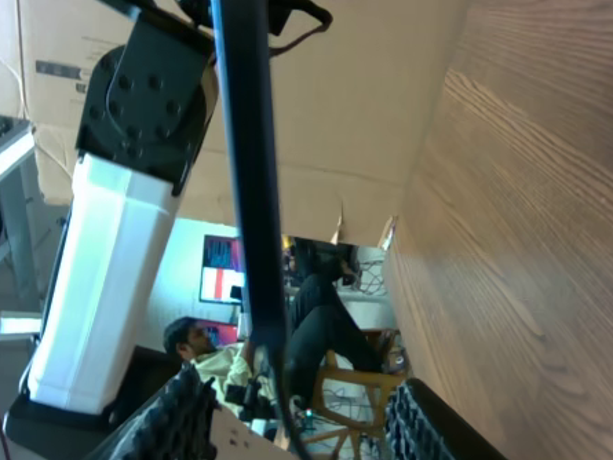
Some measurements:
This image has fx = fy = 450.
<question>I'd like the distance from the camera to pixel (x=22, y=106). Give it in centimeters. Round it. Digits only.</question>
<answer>69</answer>
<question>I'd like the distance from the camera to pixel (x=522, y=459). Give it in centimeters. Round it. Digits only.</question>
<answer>43</answer>
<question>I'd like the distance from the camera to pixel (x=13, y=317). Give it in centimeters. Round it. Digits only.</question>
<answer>339</answer>
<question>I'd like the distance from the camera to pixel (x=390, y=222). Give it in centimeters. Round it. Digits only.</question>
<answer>84</answer>
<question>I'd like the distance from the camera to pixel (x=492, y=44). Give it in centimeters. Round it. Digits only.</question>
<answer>60</answer>
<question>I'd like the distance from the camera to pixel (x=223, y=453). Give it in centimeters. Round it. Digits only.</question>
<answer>34</answer>
